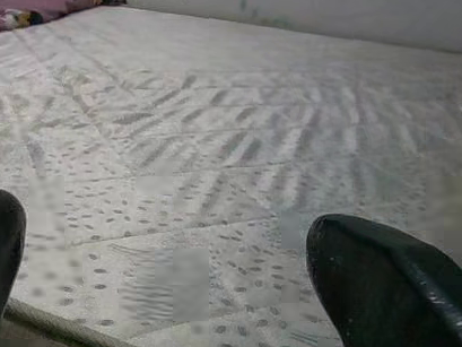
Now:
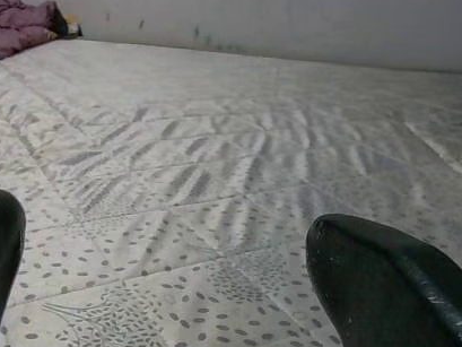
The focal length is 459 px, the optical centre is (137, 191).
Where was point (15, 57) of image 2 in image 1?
[60, 20]
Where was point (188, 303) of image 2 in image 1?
[244, 253]
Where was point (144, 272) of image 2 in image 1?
[201, 224]
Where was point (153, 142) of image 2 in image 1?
[202, 109]
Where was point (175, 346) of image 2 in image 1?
[234, 289]
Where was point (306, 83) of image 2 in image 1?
[354, 61]
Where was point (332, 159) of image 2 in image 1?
[382, 136]
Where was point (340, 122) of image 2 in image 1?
[390, 101]
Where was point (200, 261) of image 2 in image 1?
[254, 218]
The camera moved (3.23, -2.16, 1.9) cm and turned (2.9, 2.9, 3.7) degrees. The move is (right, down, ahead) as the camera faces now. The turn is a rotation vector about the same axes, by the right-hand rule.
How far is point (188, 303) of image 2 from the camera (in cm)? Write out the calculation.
Match in image 1: (244, 253)
Lens distortion: small
Without the rotation = (244, 253) rotated by (-2.9, -2.9, -3.7) degrees = (225, 270)
Parallax in x = 225 - 188 = 37 px
Pixels from centre = 225 - 137 = 88 px
Depth = (focal length × move right - pixels from centre × move ahead) / parallax = (459 × 3.23 - 88 × 1.9) / 37 = (1482.57 - 167.2) / 37 = 1315.37 / 37 = 35.6 cm
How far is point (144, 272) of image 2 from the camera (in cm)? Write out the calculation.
Match in image 1: (201, 224)
Lens distortion: small
Without the rotation = (201, 224) rotated by (-2.9, -2.9, -3.7) degrees = (180, 244)
Parallax in x = 180 - 144 = 36 px
Pixels from centre = 180 - 137 = 43 px
Depth = (focal length × move right - pixels from centre × move ahead) / parallax = (459 × 3.23 - 43 × 1.9) / 36 = (1482.57 - 81.7) / 36 = 1400.87 / 36 = 38.9 cm
